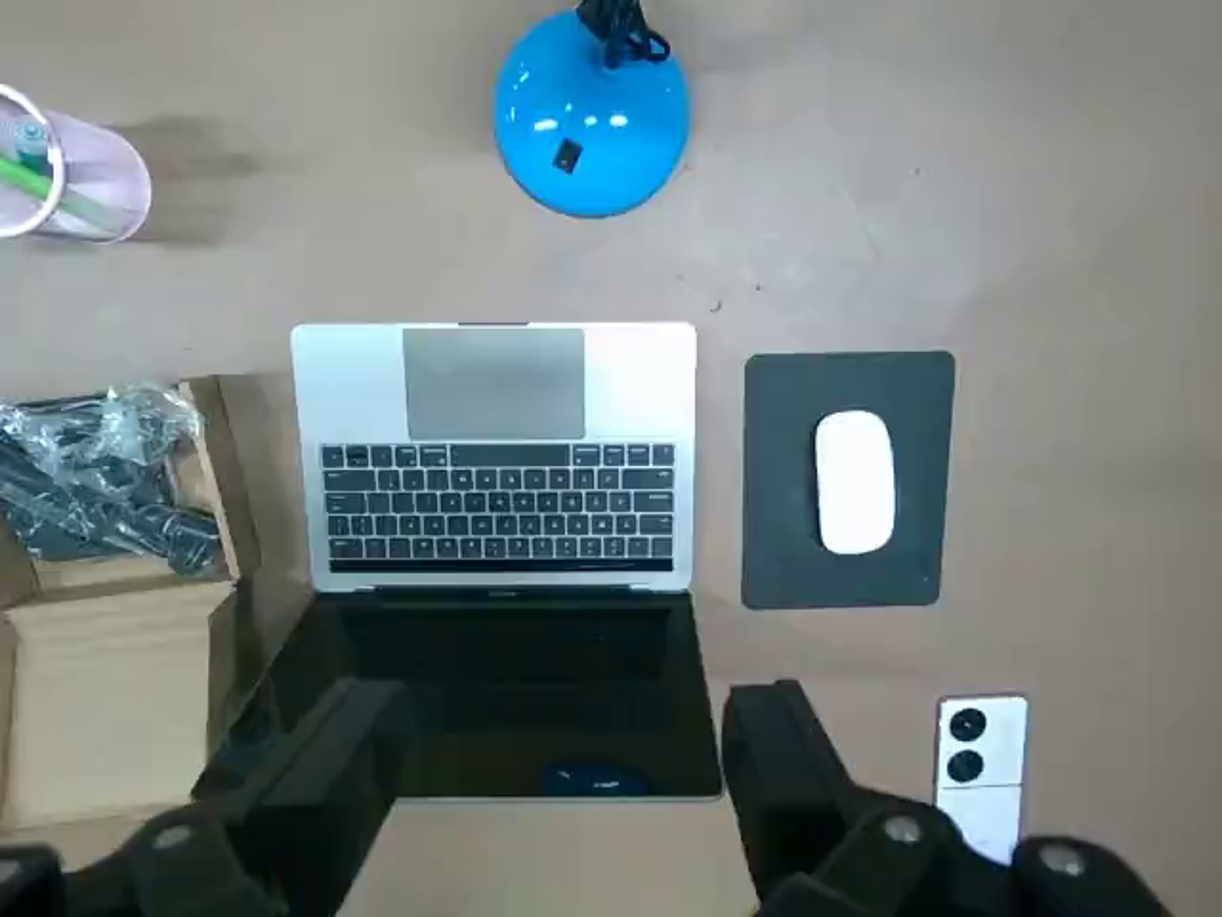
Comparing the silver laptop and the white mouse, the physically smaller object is the white mouse.
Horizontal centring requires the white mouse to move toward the left.
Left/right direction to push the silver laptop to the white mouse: right.
